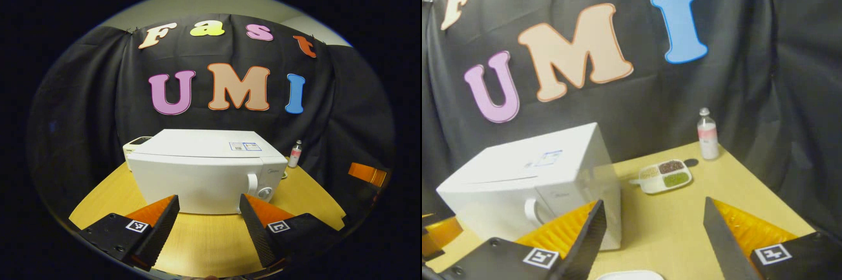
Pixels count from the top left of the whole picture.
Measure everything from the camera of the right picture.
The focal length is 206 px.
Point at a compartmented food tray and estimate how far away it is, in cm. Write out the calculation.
Location: (666, 175)
Edge pixels: (638, 184), (689, 169)
Size in the image = √((689 - 638)² + (184 - 169)²) = 53 px
Physical size ≈ 16.5 cm
Distance from the camera = focal length · physical size / size in the image = 206 · 16.5 / 53 = 64.1 cm
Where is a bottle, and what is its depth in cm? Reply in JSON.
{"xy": [707, 133], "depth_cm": 61.4}
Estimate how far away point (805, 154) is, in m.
0.69
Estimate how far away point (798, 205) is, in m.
0.74
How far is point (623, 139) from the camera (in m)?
0.77
